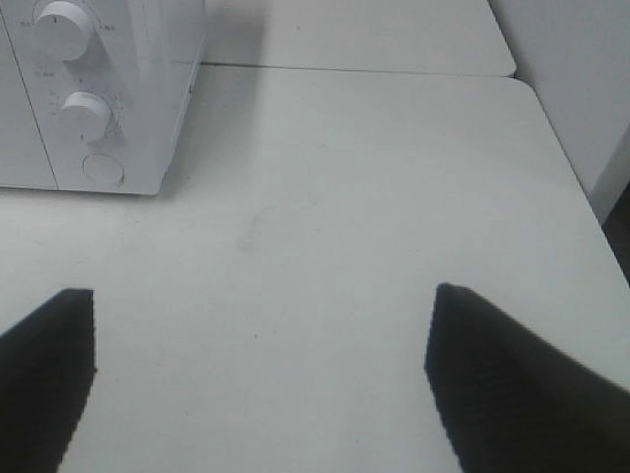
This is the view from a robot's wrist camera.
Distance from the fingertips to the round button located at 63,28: 33.0 centimetres.
